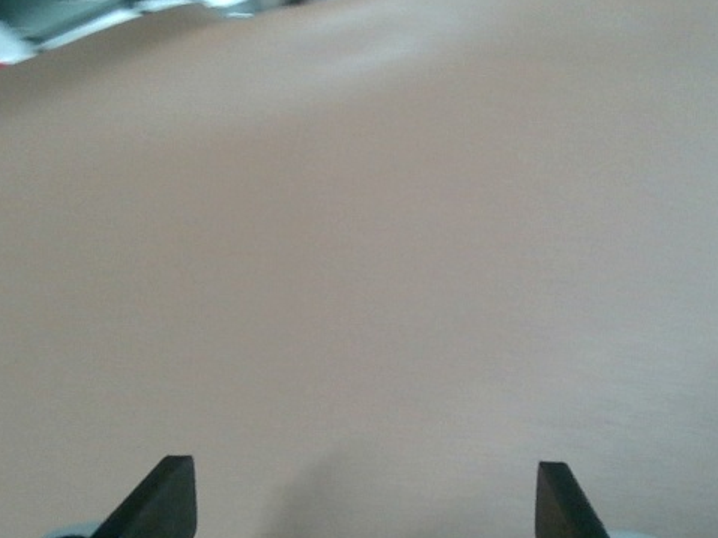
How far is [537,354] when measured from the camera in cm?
21.5

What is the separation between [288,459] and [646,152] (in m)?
0.220

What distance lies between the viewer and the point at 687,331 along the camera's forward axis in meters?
0.215

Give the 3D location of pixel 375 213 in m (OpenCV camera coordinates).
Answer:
(0.008, -0.025, 0.260)

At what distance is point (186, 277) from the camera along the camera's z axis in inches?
9.69

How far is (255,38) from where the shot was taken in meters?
0.347

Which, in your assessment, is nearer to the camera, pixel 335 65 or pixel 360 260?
pixel 360 260

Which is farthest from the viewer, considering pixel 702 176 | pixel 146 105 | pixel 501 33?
pixel 501 33

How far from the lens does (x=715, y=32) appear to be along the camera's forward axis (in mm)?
328

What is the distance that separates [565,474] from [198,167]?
219 millimetres

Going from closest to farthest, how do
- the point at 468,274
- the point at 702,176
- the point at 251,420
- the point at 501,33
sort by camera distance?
1. the point at 251,420
2. the point at 468,274
3. the point at 702,176
4. the point at 501,33

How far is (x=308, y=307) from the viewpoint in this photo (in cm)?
23.4

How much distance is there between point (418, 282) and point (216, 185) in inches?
4.29

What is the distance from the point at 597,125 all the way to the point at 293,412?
210 millimetres

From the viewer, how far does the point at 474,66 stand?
0.320 meters

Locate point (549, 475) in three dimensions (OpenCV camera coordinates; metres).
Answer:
(0.046, 0.050, 0.137)

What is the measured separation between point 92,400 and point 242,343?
0.056 m

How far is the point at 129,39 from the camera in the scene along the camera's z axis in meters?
0.353

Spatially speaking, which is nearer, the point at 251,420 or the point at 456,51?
the point at 251,420

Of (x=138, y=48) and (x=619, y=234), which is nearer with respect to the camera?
(x=619, y=234)

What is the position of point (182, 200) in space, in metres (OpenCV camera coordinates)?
(-0.080, -0.031, 0.273)

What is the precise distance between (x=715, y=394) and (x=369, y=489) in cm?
12.9

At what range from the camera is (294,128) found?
0.298 m
